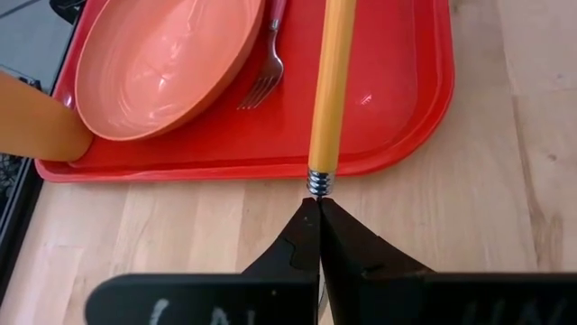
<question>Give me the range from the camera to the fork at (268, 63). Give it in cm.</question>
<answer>Its depth is about 26.5 centimetres.</answer>
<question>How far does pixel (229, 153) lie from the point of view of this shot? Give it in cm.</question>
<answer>The camera is 25.4 centimetres from pixel (229, 153).</answer>
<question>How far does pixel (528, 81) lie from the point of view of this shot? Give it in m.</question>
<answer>Around 0.181 metres.</answer>
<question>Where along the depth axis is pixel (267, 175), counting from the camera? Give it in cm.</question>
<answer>Somewhere near 21.3 centimetres.</answer>
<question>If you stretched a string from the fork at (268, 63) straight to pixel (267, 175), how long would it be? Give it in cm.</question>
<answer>Close to 11.2 centimetres.</answer>
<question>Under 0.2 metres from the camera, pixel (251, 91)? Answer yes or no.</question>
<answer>No.</answer>
